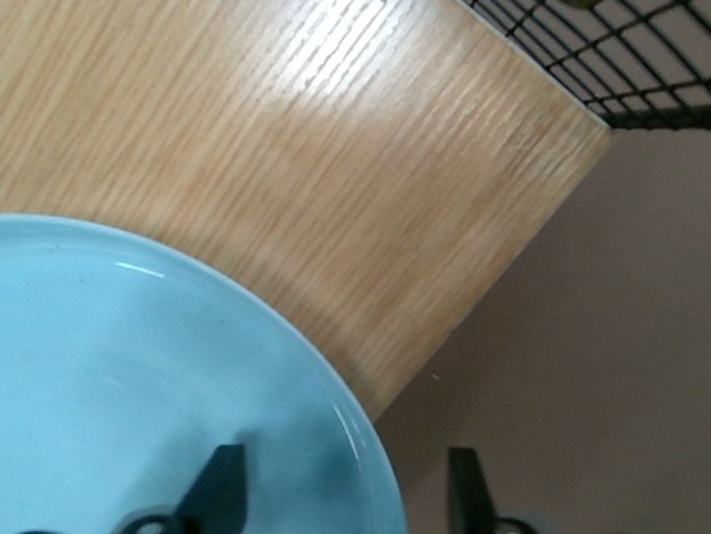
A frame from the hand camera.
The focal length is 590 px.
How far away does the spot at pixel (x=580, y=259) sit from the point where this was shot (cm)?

30.8

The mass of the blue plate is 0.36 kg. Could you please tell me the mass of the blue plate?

0.36 kg

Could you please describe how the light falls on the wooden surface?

A bright, glossy reflection shows near the top of the wood.

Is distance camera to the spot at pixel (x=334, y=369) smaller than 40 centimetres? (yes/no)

yes

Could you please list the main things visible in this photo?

Blue plate, wooden surface, black wire mesh, gripper fingers

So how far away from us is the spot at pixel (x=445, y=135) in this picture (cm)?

14.7

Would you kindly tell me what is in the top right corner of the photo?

It is a black wire mesh, which looks like part of a basket or rack.

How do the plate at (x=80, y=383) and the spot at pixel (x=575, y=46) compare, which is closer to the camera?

plate at (x=80, y=383)

